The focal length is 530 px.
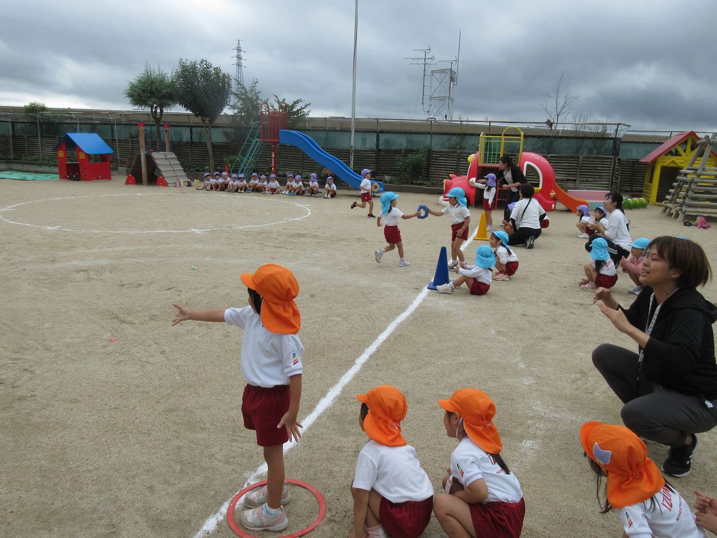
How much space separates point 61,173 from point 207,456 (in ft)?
81.2

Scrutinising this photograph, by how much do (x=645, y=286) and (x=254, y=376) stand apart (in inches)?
110

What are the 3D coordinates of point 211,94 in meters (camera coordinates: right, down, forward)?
(-7.39, -8.74, 26.50)

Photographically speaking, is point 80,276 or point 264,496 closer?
point 264,496

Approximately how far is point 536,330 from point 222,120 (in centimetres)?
2809

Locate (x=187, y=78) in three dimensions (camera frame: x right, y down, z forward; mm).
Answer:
(-8513, -9527, 26359)

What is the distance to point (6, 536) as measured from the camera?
2.86 metres

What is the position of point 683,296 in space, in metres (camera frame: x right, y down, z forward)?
(2.06, 0.17, 3.34)

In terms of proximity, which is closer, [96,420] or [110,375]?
[96,420]

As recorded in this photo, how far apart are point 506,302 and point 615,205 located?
3043 millimetres

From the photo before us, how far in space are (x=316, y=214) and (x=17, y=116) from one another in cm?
2444

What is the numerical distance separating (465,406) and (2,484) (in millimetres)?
2885

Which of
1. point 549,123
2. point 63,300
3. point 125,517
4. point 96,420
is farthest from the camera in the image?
point 549,123

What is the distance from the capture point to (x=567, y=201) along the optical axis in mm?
17719

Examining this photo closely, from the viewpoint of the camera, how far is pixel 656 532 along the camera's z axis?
245cm

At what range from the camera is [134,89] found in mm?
26594

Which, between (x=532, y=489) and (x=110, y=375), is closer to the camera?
(x=532, y=489)

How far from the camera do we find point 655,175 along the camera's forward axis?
68.2ft

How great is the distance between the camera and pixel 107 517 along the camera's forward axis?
303 cm

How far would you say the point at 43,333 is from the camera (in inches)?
224

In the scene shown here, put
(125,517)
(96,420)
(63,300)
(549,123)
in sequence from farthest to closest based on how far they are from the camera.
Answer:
(549,123) > (63,300) > (96,420) > (125,517)

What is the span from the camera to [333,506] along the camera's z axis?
319 cm

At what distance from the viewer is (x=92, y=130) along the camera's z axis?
30.4 metres
